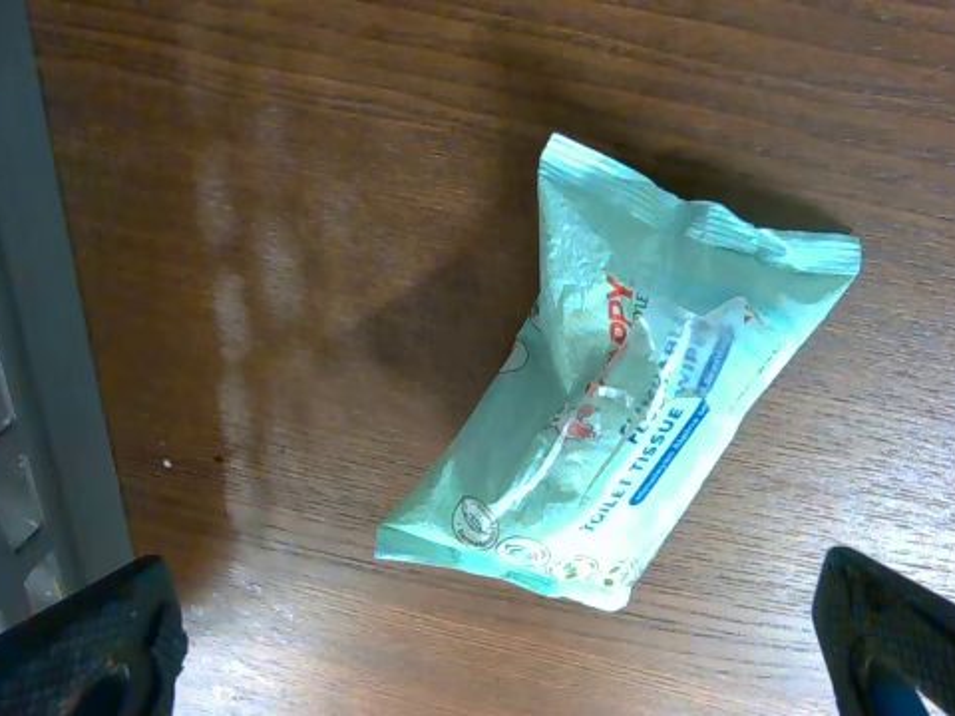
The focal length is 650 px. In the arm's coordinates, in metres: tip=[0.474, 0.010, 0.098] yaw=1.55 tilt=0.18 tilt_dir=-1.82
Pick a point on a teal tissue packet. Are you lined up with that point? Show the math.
Teal tissue packet: at (687, 295)
Going straight down, the gripper lands at: (548, 376)
Error right in the image ≈ 0.030 m
Error up in the image ≈ 0.025 m
Image right, in the arm's axes = (cos(yaw), sin(yaw)) = (cos(1.55), sin(1.55)) = (0.021, 1.000)
Image up, in the arm's axes = (-sin(yaw), cos(yaw)) = (-1.000, 0.021)
Move = error right × image right + error up × image up = 0.030 × (0.021, 1.000) + 0.025 × (-1.000, 0.021) = (-0.024, 0.031) m
New position = tip + move = (0.474, 0.010) + (-0.024, 0.031) = (0.450, 0.041) m
Length of the move = √((-0.024)² + 0.031²) = 0.039 m
Lined up (within 0.02 m)? 0.039 ≥ 0.02, so no
